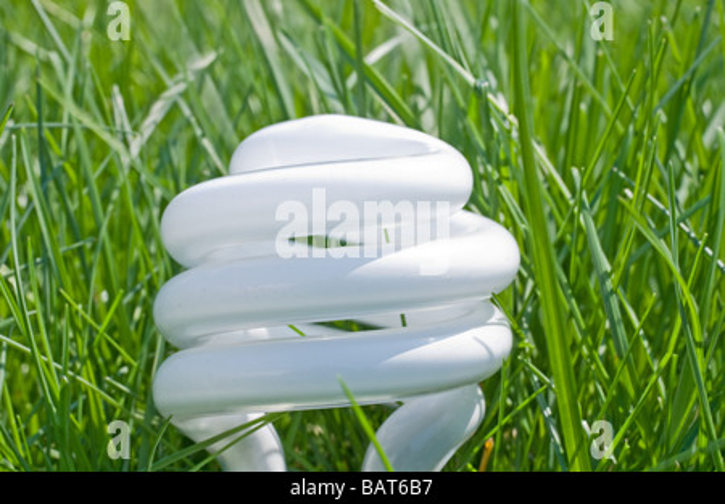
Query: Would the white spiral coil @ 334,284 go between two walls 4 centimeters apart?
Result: no
